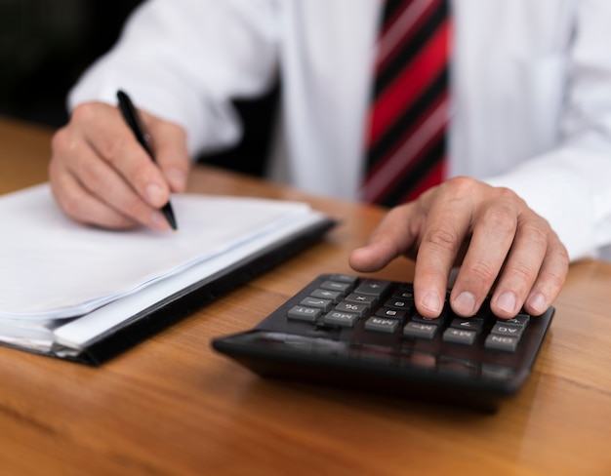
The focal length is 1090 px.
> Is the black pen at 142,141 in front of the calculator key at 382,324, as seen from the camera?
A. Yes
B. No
B
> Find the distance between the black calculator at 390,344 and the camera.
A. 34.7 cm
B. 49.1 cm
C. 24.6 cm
B
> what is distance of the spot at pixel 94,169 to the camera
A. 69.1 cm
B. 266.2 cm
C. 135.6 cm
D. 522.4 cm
A
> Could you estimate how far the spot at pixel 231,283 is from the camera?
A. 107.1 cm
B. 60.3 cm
B
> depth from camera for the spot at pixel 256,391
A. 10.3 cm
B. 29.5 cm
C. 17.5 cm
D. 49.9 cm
D
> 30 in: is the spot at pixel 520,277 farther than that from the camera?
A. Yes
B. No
B
